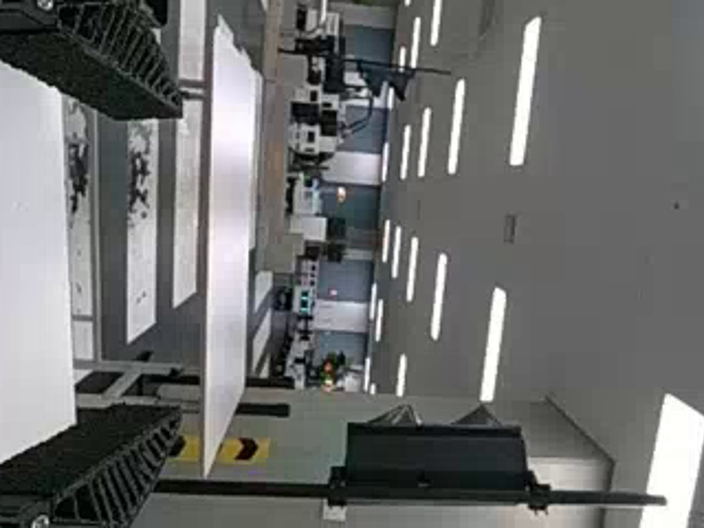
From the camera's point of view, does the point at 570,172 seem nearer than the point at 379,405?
No

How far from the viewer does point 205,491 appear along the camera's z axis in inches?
68.19

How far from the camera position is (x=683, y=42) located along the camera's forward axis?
7.604 feet

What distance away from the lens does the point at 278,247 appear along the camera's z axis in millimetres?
7071

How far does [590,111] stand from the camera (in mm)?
3138

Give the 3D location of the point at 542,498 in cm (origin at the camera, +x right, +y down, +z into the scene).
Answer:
(71.7, 88.3, 177.1)

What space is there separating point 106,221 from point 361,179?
9.59 m

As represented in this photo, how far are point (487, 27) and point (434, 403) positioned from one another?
14.982ft

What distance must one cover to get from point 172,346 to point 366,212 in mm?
8613

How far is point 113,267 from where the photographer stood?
2.37 m

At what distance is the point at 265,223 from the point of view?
22.413 feet

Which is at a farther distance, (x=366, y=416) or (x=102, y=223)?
(x=366, y=416)

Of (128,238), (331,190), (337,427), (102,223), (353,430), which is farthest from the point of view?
(331,190)

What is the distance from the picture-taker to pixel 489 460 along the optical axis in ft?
6.15

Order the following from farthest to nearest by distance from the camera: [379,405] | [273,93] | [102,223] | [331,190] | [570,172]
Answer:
[331,190] → [273,93] → [570,172] → [379,405] → [102,223]

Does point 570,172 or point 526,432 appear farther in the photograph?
point 570,172

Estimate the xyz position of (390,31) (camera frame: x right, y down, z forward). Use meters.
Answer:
(0.932, -5.594, 11.389)

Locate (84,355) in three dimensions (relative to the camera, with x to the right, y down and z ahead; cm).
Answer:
(-108.6, 37.2, 195.7)

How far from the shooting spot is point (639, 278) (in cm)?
251.0

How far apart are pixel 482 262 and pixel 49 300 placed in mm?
4920

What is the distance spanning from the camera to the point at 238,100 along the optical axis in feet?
4.66

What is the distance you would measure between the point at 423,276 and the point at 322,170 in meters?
3.89

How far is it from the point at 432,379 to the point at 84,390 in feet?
17.54
